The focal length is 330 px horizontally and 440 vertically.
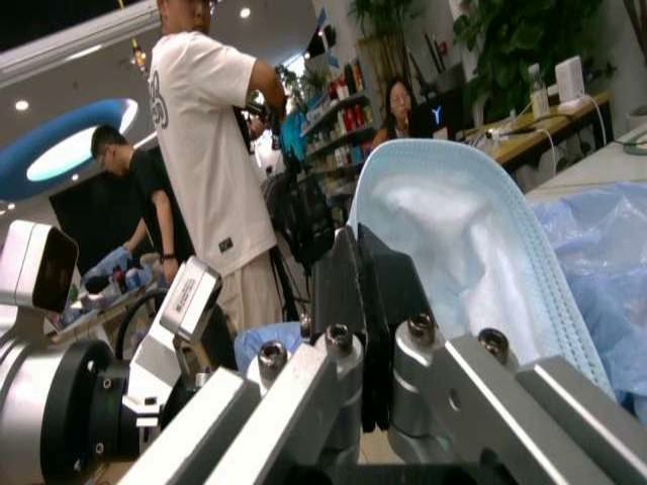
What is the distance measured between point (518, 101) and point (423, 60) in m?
1.500

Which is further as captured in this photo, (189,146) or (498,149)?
(498,149)

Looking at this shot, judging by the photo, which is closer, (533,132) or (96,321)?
(533,132)

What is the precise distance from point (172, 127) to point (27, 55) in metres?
2.020

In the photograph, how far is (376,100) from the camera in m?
3.121

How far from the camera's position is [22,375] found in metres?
0.209

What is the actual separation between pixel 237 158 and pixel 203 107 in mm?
171

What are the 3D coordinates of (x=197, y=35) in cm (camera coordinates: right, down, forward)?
(-42.8, -54.6, 113.3)

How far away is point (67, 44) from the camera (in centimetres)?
234.4

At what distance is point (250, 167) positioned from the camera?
1243 mm

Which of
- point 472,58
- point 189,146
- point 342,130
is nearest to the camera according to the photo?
point 189,146

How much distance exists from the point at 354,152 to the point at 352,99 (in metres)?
0.438

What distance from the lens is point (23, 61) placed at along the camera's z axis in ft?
7.351

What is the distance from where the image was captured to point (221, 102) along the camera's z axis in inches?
44.98

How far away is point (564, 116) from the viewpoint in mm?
1416

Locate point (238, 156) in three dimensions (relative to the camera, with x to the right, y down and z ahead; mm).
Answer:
(-307, -249, 1217)

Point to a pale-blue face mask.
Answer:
[474, 232]

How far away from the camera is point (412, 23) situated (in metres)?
3.694
